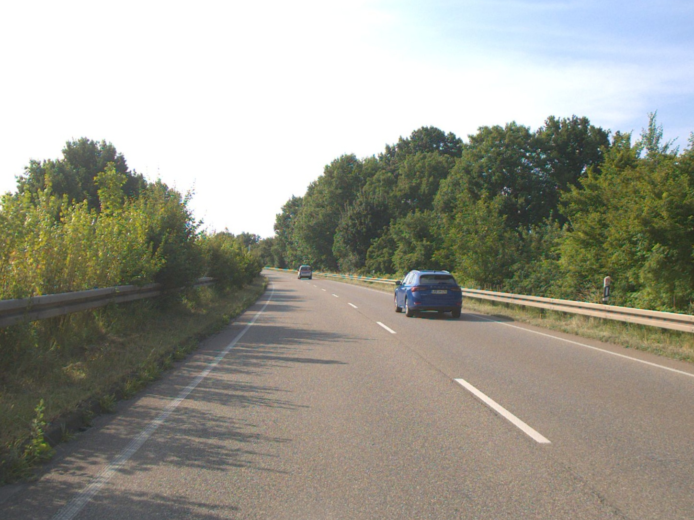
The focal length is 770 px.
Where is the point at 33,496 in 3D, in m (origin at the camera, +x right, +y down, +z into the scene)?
(-2.09, 1.51, 5.11)

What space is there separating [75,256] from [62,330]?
107 cm

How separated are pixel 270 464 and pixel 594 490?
242cm

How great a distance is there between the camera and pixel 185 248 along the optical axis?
64.2ft

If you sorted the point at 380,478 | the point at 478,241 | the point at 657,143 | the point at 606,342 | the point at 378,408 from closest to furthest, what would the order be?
the point at 380,478 < the point at 378,408 < the point at 606,342 < the point at 657,143 < the point at 478,241

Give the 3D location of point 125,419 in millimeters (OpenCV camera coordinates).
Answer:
(-2236, 1536, 7758)

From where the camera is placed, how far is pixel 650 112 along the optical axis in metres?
23.8

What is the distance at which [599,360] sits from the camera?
43.1ft

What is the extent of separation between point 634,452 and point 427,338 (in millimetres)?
10488

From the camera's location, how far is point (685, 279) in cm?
1954

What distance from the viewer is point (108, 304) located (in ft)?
43.9

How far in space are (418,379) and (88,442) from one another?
17.0ft

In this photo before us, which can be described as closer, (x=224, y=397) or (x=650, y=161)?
(x=224, y=397)

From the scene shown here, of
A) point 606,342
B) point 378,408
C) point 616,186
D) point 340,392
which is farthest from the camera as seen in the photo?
point 616,186

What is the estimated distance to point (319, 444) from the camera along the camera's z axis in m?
6.79

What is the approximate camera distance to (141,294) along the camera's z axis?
15847 millimetres

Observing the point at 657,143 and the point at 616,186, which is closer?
the point at 657,143

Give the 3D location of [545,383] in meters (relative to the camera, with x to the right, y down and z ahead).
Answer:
(2.68, 1.60, 10.51)

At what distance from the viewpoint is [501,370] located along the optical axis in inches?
460

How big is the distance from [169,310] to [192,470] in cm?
1323

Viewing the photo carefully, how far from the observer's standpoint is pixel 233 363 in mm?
12184

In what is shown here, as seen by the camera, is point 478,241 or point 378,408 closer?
point 378,408

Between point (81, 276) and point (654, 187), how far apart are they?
48.6ft
